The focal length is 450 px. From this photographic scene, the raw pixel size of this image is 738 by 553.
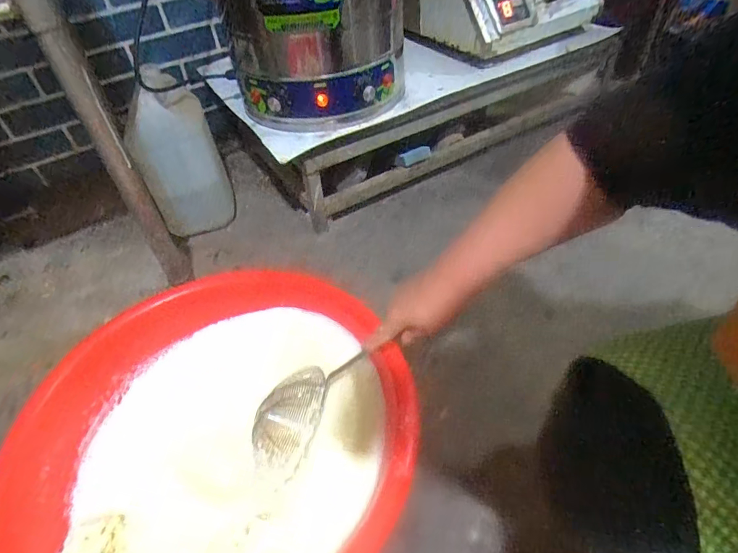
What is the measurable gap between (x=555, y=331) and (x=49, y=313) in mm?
1073

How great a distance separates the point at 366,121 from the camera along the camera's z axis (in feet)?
3.13

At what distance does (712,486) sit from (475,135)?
3.630 feet

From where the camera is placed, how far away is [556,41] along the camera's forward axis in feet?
3.79

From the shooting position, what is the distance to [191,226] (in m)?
1.10

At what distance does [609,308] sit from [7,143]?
142.6 cm

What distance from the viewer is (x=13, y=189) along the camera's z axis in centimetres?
116.4

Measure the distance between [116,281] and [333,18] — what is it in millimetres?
748

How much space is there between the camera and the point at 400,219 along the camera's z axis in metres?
1.15

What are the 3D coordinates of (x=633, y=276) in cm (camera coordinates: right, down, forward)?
(51.4, -0.1, 87.4)

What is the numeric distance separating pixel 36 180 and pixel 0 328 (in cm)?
43.0

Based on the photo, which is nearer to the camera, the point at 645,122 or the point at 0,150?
the point at 645,122

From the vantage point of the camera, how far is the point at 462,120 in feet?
3.75

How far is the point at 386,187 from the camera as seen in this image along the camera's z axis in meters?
1.12

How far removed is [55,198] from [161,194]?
42.9 cm

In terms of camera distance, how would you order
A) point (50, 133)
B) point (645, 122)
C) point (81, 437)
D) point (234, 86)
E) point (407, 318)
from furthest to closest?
point (50, 133) > point (234, 86) > point (81, 437) > point (407, 318) > point (645, 122)

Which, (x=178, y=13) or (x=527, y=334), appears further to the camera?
(x=178, y=13)

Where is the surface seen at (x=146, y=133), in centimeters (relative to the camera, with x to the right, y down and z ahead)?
(-45.2, -29.2, 91.4)

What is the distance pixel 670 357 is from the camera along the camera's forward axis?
29.6 cm

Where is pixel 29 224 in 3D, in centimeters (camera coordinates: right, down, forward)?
(-91.6, -13.9, 121.3)

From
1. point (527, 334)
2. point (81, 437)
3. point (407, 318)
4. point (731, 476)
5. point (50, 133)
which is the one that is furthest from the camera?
point (50, 133)

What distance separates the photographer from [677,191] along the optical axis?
15.40 inches

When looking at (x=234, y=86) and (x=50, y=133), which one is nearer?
(x=234, y=86)
